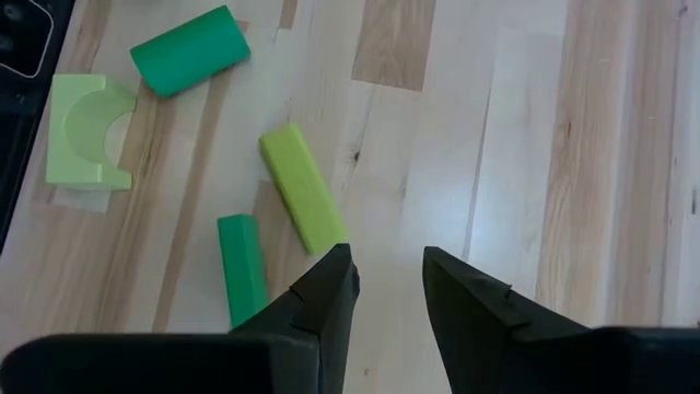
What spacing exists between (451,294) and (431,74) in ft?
0.594

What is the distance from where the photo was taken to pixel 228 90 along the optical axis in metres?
0.223

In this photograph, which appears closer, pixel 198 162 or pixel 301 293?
pixel 301 293

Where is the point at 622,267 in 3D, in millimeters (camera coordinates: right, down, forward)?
(163, 41, 216)

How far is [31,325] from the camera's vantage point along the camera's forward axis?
0.203 m

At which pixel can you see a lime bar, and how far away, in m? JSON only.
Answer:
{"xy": [303, 186], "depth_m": 0.203}

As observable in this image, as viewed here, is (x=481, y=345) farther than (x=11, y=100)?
No

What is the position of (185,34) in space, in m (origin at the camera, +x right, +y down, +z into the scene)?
(-0.096, -0.093, 0.198)

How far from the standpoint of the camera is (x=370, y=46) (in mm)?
229

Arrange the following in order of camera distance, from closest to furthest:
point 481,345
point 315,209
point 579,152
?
point 481,345 < point 315,209 < point 579,152

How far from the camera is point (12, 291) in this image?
0.205 meters

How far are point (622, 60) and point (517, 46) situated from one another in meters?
0.070

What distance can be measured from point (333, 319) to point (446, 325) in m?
0.030

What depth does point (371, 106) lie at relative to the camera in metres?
0.224

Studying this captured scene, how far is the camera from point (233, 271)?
18.2 cm

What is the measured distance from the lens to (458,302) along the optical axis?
0.250ft

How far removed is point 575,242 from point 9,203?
0.343m

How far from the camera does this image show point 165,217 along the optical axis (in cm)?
21.3

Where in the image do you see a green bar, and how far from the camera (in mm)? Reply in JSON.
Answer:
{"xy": [242, 268], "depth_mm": 182}
